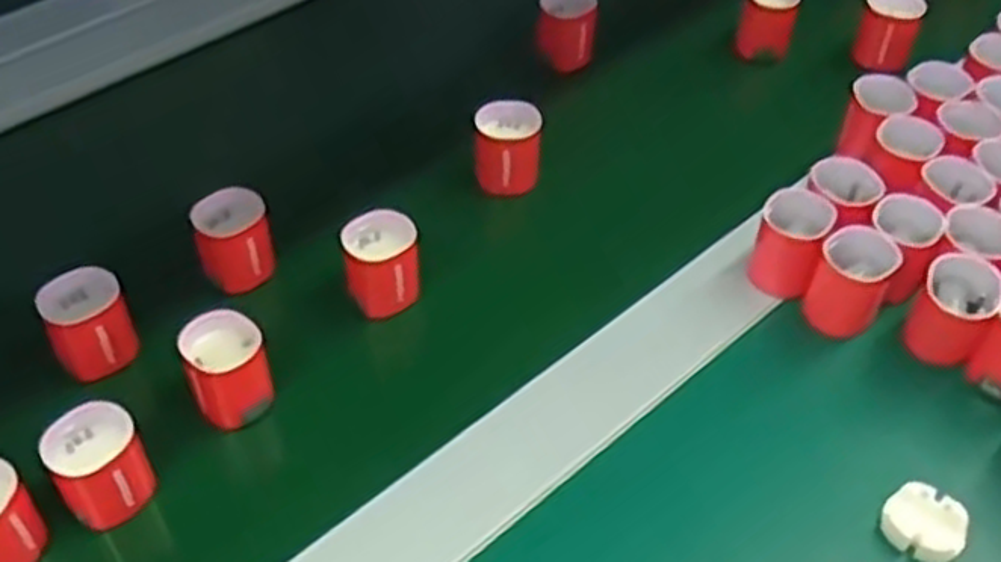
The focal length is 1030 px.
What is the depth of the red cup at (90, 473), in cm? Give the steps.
Opposite edges: (70, 410), (130, 519)
True span ≈ 4.4 cm
Apparent span = √((130 − 70)² + (519 − 410)²) = 124 px
Depth = focal length × true span / apparent span = 1030 × 4.4 / 124 = 36.5 cm
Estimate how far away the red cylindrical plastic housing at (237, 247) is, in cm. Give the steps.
Opposite edges: (222, 188), (245, 293)
True span ≈ 4.6 cm
Apparent span = √((245 − 222)² + (293 − 188)²) = 107 px
Depth = focal length × true span / apparent span = 1030 × 4.6 / 107 = 44.3 cm
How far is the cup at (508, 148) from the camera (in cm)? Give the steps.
Opposite edges: (508, 99), (508, 196)
True span ≈ 4.6 cm
Apparent span = 196 − 99 = 97 px
Depth = focal length × true span / apparent span = 1030 × 4.6 / 97 = 48.8 cm
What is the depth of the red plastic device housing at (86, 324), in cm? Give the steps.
Opposite edges: (68, 271), (109, 375)
True span ≈ 4.5 cm
Apparent span = √((109 − 68)² + (375 − 271)²) = 112 px
Depth = focal length × true span / apparent span = 1030 × 4.5 / 112 = 41.4 cm
